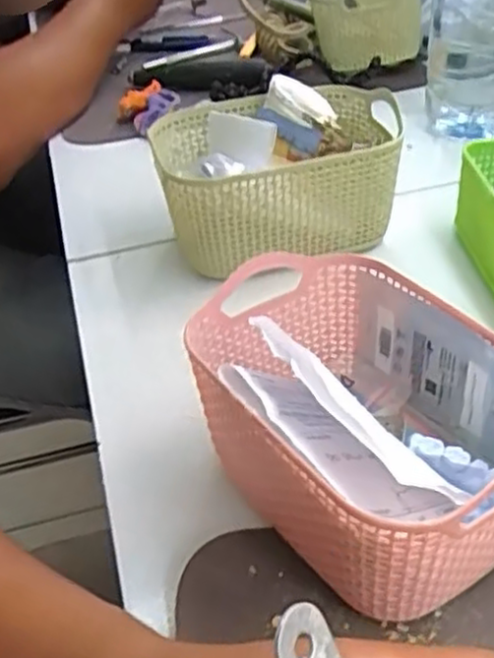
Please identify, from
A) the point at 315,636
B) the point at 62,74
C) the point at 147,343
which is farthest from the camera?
the point at 62,74

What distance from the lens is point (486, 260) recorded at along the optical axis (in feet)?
1.584

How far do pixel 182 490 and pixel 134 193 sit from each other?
0.323m

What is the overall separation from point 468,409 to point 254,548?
12.4cm

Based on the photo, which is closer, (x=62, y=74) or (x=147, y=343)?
(x=147, y=343)

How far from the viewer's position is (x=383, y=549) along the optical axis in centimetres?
25.9

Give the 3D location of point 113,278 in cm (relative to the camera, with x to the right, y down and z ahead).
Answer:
(-9.6, -3.6, 54.4)

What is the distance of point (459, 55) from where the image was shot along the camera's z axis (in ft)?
2.151

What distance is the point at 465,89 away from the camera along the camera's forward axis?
0.675m

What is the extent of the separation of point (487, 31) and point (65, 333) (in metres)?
0.474

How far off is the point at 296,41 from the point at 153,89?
16.4cm

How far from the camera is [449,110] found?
0.697 m

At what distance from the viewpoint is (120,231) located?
0.584m

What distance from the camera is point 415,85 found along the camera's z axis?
0.748m

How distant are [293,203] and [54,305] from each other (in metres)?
0.354

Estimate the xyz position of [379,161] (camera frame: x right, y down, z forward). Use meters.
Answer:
(0.088, -0.110, 0.486)

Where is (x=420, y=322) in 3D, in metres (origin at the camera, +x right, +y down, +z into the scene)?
(0.087, -0.003, 0.362)

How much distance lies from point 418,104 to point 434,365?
0.439 m

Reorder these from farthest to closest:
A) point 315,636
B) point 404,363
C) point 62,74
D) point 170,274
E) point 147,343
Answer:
point 62,74 → point 170,274 → point 147,343 → point 404,363 → point 315,636

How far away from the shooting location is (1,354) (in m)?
0.785

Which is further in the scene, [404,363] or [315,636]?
[404,363]

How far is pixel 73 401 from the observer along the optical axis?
2.524 feet
